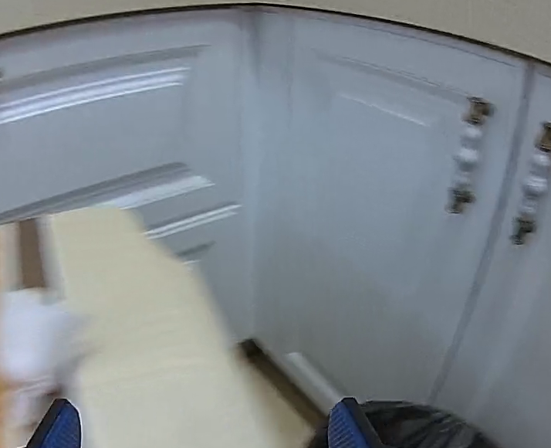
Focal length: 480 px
estimated depth of pixel x=478, y=106 = 40.2 centimeters
pixel x=512, y=40 depth (from camera) = 35.4 centimeters
nearer of pixel x=374, y=8 and pixel x=231, y=370 = Pixel x=231, y=370
